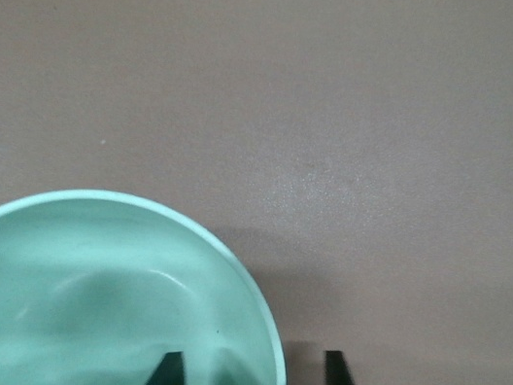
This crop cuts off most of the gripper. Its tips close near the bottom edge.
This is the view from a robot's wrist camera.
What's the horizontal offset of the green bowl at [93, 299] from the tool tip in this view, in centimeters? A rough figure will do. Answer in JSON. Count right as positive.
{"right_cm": -7}

